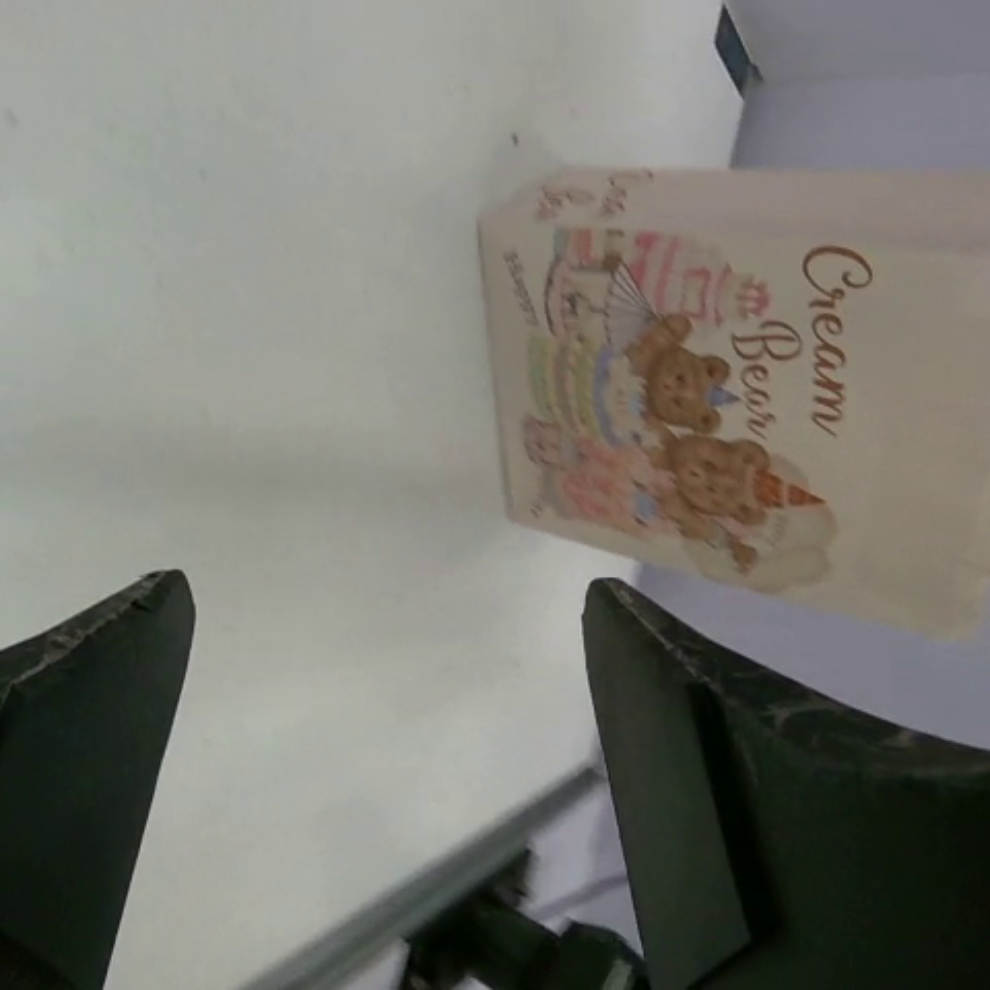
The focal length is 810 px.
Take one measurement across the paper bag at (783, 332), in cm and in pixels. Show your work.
Real size ≈ 22.3 cm
Edge pixels: (779, 594), (786, 173)
Size in pixels = √((786 - 779)² + (594 - 173)²) = 421 px
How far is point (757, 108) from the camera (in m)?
0.799
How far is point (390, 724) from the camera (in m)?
0.493
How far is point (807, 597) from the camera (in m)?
0.444
